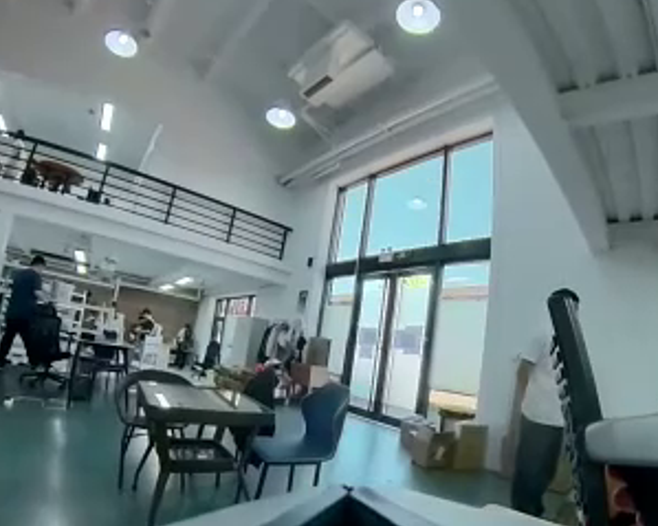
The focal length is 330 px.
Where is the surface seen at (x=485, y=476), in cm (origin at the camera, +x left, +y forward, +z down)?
(-147.7, 252.0, 196.4)

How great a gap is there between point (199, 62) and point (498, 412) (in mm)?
7218

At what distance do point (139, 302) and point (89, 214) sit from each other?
2577 millimetres

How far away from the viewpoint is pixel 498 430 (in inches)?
113.95

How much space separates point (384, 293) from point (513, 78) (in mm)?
3956

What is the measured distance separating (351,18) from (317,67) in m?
0.809

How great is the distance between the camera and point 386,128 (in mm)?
4949

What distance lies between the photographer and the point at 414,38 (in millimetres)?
4294

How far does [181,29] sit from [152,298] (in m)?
5.225

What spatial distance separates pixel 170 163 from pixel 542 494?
6944 mm

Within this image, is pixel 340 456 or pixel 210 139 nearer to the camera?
pixel 340 456

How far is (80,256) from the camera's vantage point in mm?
5555

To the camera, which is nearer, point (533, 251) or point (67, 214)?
point (533, 251)

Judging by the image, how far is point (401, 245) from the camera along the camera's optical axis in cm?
507.6

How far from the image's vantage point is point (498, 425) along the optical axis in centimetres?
291.0

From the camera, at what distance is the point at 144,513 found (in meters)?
1.262

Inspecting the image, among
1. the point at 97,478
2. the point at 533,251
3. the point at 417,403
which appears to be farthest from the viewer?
the point at 417,403

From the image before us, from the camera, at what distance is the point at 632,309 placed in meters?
2.357

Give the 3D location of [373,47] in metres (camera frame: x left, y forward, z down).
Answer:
(-0.570, 4.281, -2.976)

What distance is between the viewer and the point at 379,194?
5789mm

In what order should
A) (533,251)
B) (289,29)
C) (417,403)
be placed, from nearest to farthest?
(533,251) < (417,403) < (289,29)

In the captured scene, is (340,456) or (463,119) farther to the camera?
(463,119)

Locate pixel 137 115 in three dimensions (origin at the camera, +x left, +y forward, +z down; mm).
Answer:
(3472, 5598, -2795)
